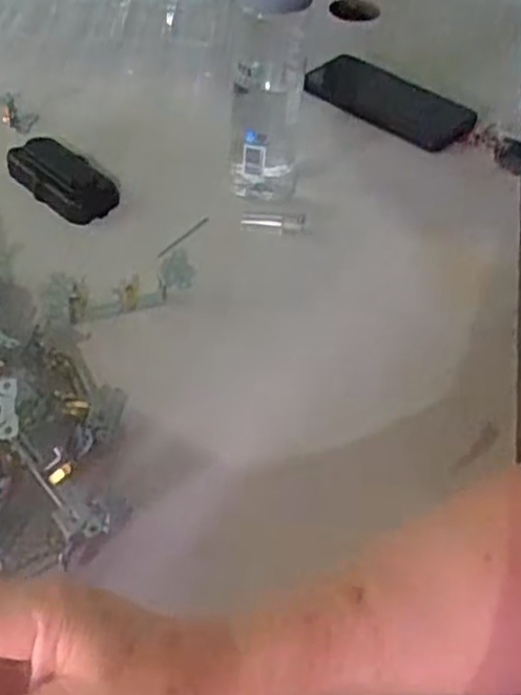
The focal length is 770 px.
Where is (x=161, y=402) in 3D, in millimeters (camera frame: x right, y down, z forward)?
(-65, 36, 505)

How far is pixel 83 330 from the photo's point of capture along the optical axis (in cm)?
54.6

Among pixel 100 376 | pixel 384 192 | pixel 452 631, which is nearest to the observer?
pixel 452 631

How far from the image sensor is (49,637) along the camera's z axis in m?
0.291

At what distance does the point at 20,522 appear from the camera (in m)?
0.442

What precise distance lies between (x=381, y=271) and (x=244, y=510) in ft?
0.836

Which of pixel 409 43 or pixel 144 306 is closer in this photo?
pixel 144 306

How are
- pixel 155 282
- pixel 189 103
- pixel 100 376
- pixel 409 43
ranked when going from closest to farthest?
1. pixel 100 376
2. pixel 155 282
3. pixel 189 103
4. pixel 409 43

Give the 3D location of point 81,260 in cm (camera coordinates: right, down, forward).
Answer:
(-14.0, -6.8, 59.6)

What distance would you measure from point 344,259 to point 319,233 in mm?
33

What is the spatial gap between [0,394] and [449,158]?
494 mm

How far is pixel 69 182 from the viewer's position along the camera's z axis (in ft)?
2.057

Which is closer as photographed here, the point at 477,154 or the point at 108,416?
the point at 108,416

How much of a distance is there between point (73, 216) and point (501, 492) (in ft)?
1.298

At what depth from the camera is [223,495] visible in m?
0.463

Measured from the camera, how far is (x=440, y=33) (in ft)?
3.427

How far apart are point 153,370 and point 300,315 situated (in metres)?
0.119

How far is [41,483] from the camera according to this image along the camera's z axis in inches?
17.33

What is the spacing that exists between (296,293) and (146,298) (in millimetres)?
113

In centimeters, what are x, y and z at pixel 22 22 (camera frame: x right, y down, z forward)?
(-25.7, -35.1, 81.2)

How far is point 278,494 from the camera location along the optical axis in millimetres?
465

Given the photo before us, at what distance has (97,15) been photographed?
2.626 ft

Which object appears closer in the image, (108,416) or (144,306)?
(108,416)
